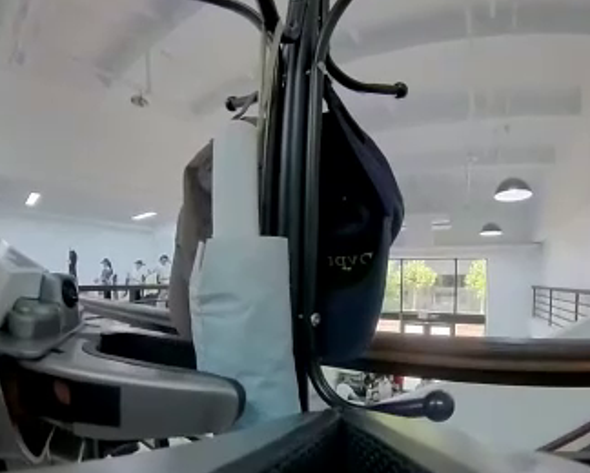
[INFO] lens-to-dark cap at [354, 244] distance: 263 mm
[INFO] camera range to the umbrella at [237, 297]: 158 mm
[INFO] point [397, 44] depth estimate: 2745 mm
